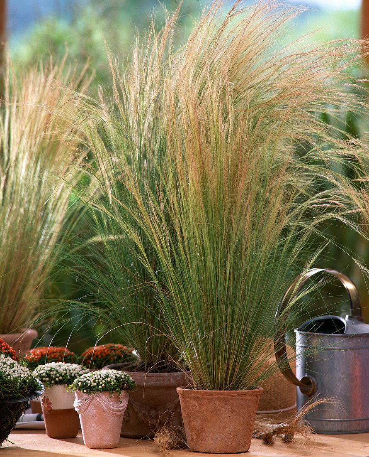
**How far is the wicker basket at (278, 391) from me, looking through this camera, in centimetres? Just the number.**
207.3

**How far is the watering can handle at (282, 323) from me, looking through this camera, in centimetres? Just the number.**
163.5

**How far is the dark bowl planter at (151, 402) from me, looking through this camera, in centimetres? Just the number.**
170.3

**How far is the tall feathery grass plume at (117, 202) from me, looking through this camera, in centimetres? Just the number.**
176.7

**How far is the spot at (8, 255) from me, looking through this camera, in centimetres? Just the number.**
222.2

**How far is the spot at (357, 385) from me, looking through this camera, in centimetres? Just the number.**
176.9

